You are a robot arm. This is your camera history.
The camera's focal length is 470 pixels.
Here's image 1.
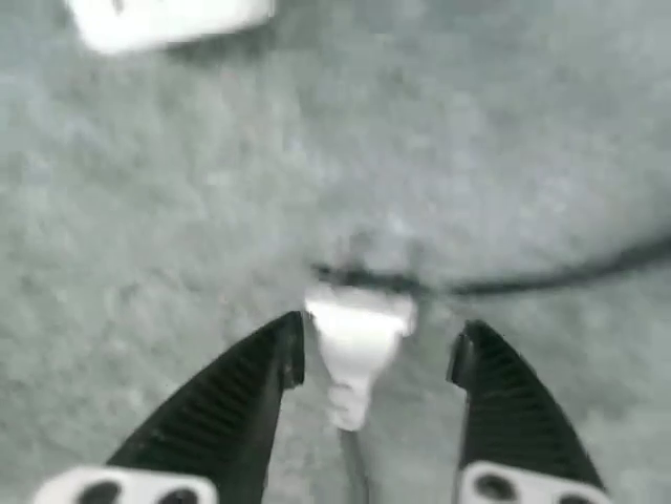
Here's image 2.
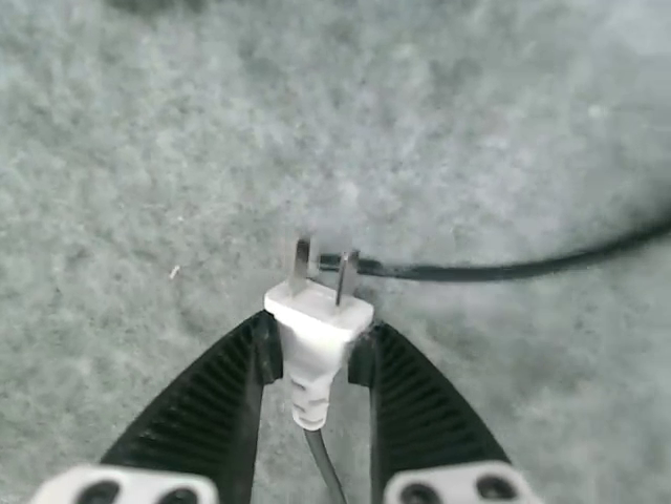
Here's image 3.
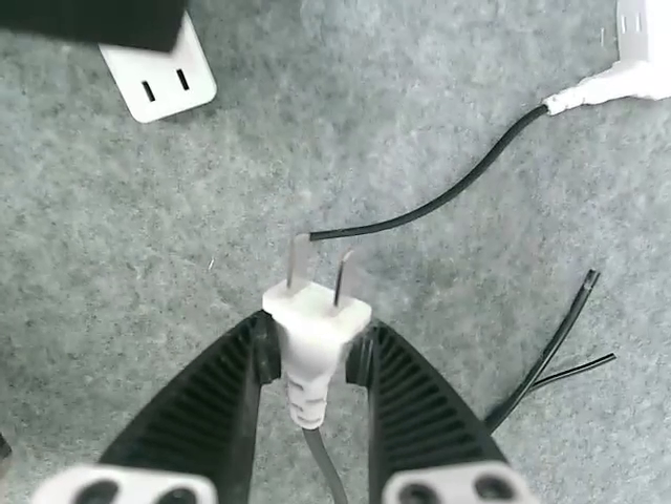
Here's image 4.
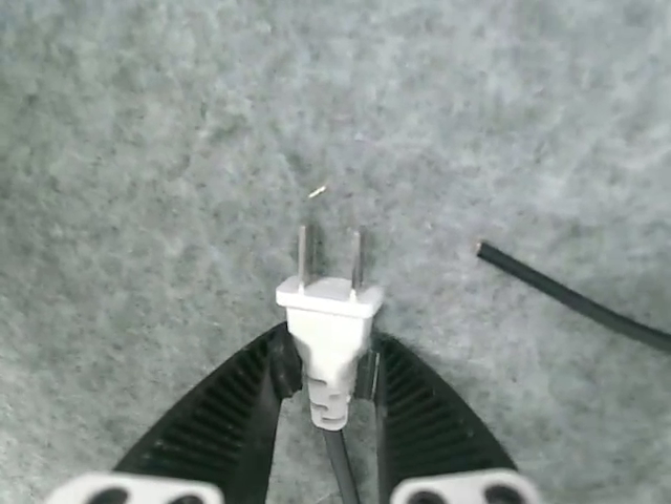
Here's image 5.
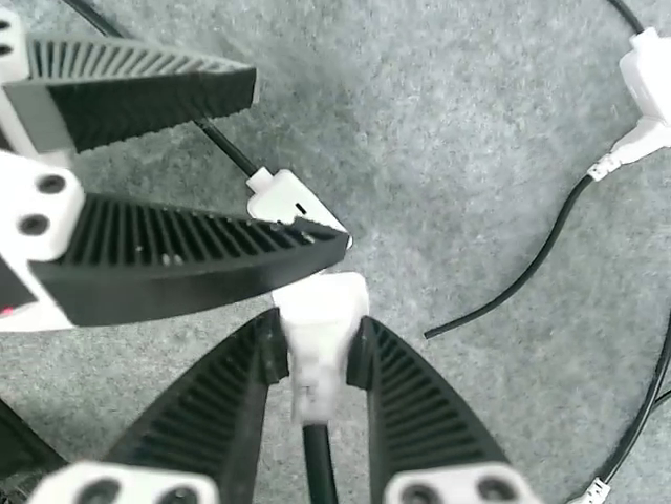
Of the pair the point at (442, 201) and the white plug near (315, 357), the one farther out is the point at (442, 201).
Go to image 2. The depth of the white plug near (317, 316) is 4.3 inches.
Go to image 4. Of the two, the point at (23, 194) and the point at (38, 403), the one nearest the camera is the point at (23, 194).
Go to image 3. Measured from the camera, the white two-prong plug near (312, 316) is 4.4 inches away.
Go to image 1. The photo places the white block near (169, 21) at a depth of 3.1 inches.
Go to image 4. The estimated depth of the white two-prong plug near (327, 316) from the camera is 4.3 inches.
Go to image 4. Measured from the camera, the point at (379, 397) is 4.0 inches away.
